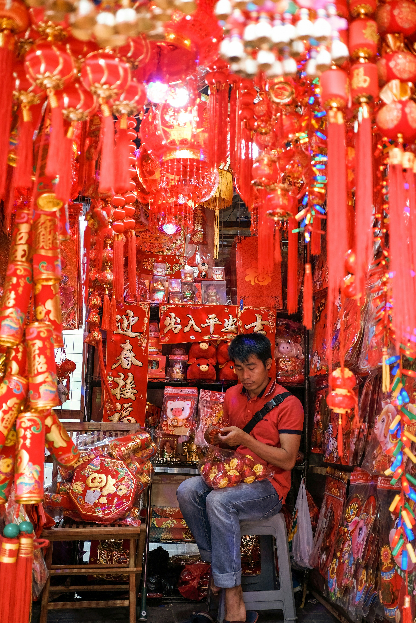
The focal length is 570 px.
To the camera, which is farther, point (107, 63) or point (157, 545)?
point (157, 545)

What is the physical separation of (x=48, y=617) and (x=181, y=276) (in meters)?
2.36

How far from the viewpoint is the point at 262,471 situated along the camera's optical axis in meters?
2.77

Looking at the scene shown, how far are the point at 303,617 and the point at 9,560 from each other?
2.14 meters

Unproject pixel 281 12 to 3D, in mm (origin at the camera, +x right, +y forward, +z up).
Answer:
(143, 1105, 579)

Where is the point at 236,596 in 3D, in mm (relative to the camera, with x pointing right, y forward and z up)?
(132, 2622, -1336)

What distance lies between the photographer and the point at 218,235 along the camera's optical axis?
11.7ft

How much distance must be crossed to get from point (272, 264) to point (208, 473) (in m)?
1.51

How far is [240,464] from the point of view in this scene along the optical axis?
278 cm

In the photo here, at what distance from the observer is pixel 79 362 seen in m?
4.80

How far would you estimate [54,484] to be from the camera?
2.86 metres

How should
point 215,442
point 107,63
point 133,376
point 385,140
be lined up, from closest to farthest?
1. point 107,63
2. point 385,140
3. point 215,442
4. point 133,376

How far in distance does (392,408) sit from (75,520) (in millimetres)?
1580

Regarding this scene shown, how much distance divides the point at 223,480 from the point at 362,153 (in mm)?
1954

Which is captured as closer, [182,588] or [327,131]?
[327,131]

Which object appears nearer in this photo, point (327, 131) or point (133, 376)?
point (327, 131)

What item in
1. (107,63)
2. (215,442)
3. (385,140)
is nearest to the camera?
(107,63)

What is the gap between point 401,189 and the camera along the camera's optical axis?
1292 mm

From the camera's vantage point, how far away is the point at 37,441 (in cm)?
141

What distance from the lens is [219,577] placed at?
2632 mm

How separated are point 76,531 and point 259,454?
947mm

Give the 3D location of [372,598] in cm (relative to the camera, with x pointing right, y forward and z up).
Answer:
(71, 240, -124)

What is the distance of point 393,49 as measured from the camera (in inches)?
52.1
